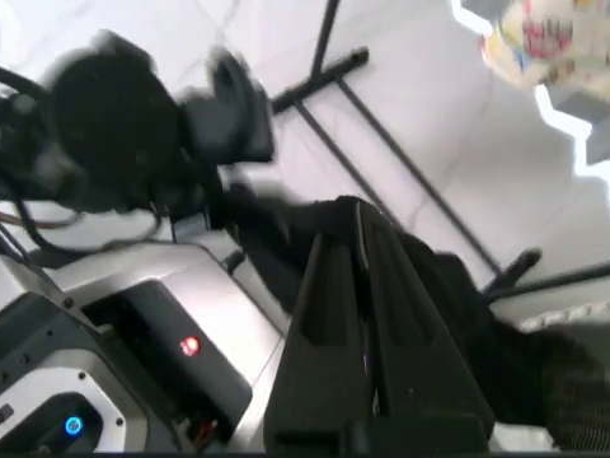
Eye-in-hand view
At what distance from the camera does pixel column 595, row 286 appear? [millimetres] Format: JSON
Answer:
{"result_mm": 1071}
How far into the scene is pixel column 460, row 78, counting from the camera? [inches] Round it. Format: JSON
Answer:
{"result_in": 47}
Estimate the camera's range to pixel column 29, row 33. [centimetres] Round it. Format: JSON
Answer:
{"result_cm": 103}
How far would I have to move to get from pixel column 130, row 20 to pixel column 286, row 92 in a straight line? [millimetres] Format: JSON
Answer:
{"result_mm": 454}
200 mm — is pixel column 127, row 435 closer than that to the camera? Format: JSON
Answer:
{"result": false}
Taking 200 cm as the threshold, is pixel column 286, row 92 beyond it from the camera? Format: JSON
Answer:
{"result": false}
